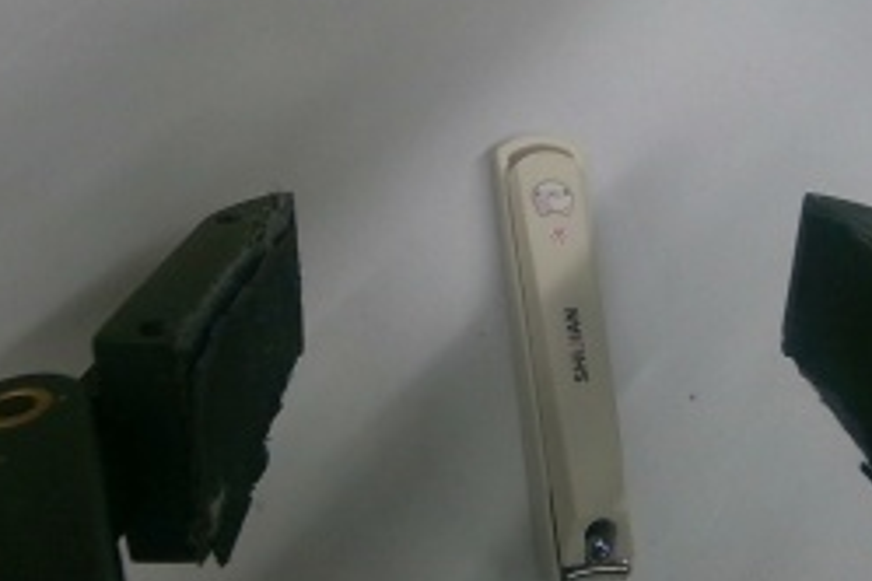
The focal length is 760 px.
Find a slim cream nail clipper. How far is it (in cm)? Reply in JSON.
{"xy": [569, 383], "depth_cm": 11.8}
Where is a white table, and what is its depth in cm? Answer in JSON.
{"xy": [264, 1], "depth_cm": 14.2}
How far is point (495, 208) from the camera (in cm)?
13.8
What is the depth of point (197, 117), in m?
0.134
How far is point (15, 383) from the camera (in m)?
0.068
